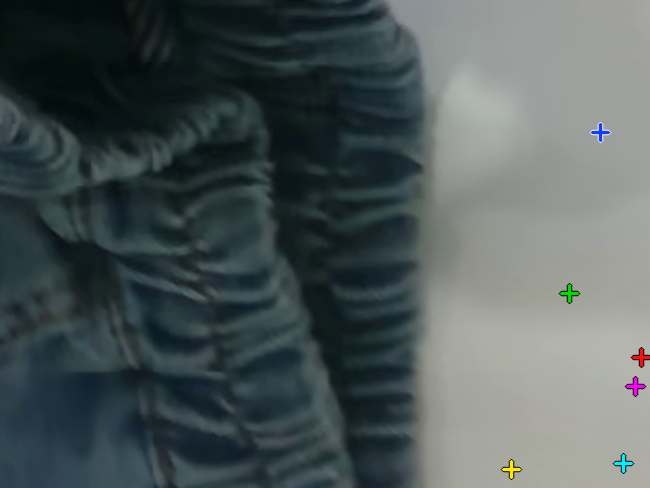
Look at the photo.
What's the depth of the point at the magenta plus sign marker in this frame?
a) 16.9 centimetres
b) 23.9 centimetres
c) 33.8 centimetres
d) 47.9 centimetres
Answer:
b
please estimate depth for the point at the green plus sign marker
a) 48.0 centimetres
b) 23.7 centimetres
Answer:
b
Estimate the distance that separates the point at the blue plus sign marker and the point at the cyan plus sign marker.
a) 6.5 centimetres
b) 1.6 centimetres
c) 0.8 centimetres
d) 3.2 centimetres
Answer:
a
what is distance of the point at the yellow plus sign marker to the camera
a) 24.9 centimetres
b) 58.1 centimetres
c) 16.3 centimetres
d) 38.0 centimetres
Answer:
a
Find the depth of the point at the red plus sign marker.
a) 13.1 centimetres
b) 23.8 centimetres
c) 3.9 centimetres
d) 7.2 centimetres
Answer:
b
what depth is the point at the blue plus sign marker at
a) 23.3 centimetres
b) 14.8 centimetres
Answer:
a
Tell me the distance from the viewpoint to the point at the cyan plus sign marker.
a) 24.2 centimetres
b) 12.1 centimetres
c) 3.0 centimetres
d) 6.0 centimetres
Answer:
a
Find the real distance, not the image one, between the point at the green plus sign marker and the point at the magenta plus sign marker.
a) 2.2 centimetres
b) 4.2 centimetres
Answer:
a
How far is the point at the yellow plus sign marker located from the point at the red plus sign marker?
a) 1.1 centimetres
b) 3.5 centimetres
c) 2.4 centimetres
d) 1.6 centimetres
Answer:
b
